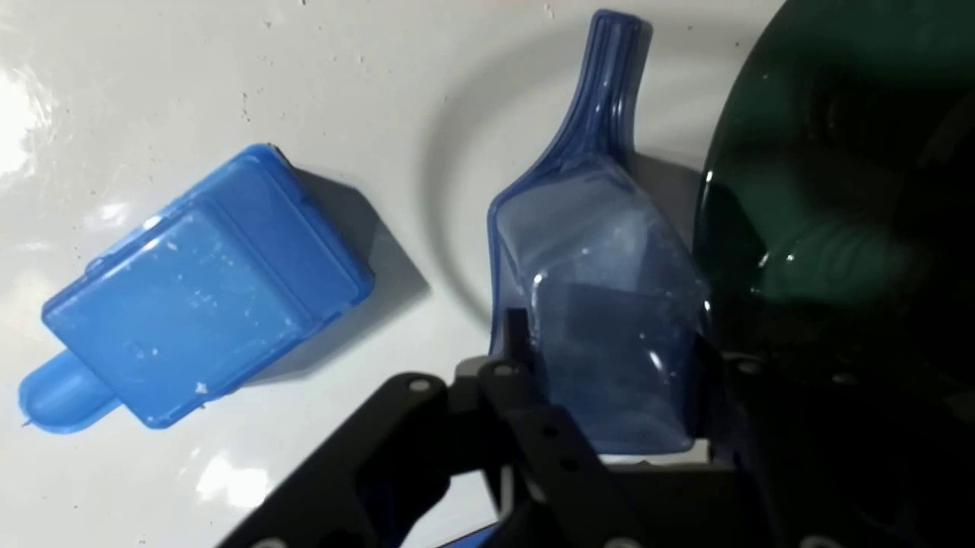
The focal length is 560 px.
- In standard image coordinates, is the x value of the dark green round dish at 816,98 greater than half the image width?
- yes
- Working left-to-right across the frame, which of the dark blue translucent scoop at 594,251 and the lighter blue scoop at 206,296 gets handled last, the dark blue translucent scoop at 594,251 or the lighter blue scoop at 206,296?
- the dark blue translucent scoop
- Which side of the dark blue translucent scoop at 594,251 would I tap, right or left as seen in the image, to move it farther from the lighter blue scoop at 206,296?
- left
